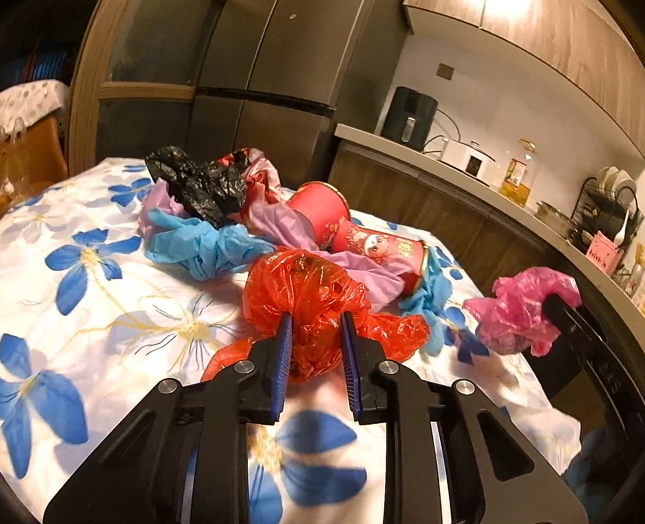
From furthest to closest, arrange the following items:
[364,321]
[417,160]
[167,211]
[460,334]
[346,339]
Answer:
[417,160], [460,334], [167,211], [364,321], [346,339]

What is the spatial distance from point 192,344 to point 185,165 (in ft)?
0.544

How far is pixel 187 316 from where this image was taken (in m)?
0.152

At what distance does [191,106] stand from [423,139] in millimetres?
1161

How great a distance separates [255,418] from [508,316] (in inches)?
7.63

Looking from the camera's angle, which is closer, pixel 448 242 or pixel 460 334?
pixel 460 334

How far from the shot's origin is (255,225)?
20.7 cm

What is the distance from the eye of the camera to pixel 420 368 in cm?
17.9

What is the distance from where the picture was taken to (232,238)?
16.5 cm

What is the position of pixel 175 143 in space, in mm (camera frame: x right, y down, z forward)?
(-749, -602, 1034)

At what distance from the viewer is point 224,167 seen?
0.225 meters

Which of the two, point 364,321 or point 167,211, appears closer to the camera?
point 364,321

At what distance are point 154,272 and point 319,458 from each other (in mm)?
176

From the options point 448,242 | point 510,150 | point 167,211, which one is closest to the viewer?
point 167,211

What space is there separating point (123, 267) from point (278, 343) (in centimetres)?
15.9

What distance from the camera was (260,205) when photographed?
220mm

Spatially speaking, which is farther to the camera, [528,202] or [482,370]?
[528,202]

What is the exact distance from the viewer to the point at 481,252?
31.65 inches

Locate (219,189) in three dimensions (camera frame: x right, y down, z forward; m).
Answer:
(-0.091, -0.064, 0.206)

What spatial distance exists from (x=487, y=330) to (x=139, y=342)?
249 millimetres

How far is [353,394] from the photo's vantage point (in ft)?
0.239

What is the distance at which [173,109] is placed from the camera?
0.906 m

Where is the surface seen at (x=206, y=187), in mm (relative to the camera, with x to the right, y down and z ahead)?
(-103, -65, 202)
